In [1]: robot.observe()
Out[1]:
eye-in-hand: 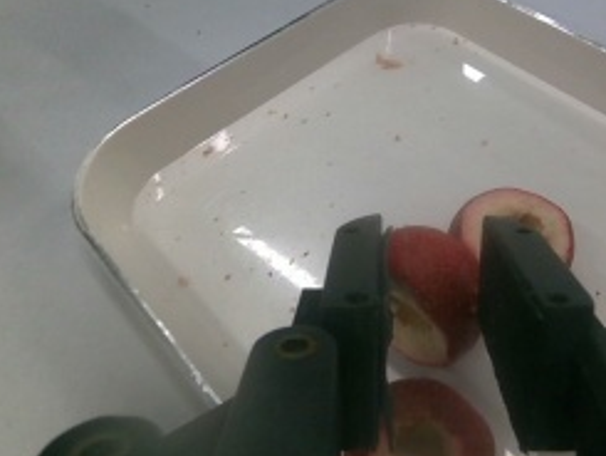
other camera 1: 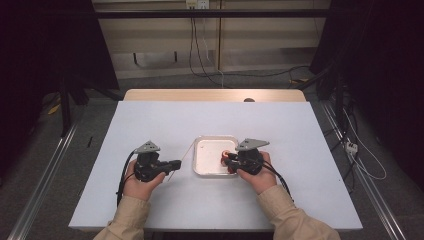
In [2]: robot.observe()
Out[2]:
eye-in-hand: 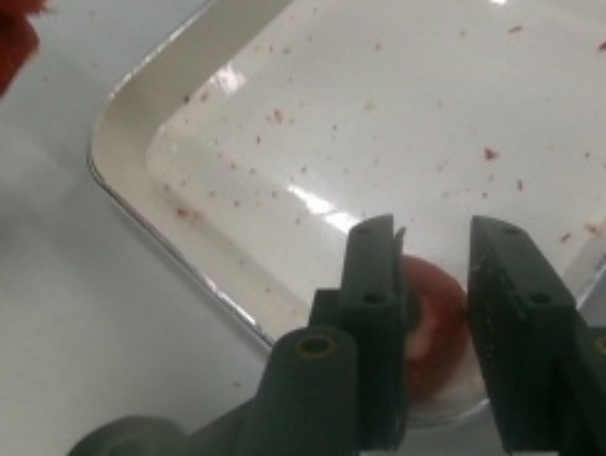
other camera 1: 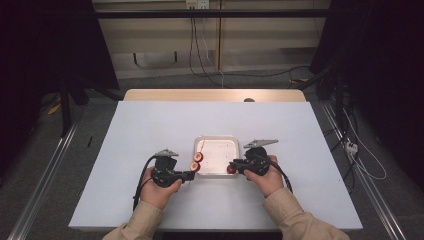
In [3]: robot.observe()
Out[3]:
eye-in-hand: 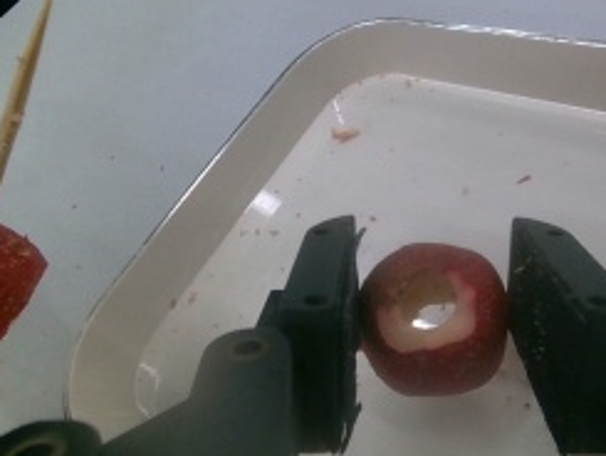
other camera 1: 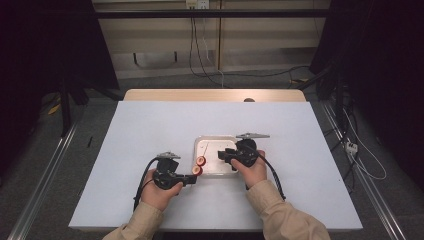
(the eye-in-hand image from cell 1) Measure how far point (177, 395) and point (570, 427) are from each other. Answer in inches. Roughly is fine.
Straight line: 4 inches.
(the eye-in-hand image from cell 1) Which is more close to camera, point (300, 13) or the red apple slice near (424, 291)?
The closer one is the red apple slice near (424, 291).
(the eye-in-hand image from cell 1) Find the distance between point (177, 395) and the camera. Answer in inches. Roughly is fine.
Close to 5 inches.
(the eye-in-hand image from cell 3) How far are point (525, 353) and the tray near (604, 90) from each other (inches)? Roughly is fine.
Around 3 inches, point to point.
